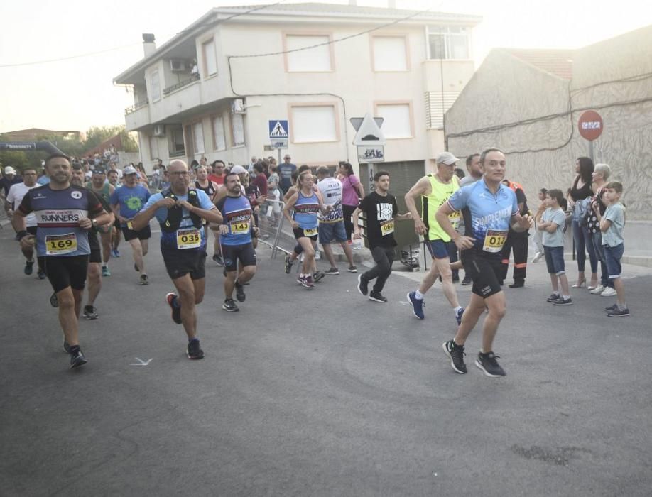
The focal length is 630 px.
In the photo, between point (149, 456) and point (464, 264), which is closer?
point (149, 456)

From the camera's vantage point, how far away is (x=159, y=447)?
13.5 ft

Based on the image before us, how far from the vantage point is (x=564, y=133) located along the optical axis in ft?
52.5

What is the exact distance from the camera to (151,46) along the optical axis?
37469 millimetres

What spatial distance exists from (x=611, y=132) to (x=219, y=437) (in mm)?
13092

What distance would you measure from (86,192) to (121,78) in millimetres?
35335

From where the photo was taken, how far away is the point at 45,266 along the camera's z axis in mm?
6004

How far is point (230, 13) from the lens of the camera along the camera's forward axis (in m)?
25.9

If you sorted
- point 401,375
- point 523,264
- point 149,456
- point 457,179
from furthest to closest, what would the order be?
point 523,264
point 457,179
point 401,375
point 149,456

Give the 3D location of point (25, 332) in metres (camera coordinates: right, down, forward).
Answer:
(-3.64, 1.02, 7.61)

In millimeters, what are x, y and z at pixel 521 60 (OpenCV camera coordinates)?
(5414, -5198, 17344)

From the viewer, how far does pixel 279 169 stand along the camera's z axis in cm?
1823

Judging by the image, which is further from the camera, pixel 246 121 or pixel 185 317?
pixel 246 121

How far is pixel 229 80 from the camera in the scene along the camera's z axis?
2638 cm

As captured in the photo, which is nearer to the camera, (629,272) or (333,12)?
(629,272)

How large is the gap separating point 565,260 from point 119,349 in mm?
9736

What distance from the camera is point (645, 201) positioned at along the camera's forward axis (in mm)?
13711

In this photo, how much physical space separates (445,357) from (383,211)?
3092mm

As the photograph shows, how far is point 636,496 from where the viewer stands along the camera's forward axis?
3.29m

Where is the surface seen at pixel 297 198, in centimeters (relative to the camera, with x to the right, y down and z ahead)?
(-48, -83, 1039)

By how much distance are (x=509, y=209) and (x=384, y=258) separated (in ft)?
10.9

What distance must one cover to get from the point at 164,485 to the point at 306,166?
7716mm

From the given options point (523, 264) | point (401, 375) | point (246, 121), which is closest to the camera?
point (401, 375)
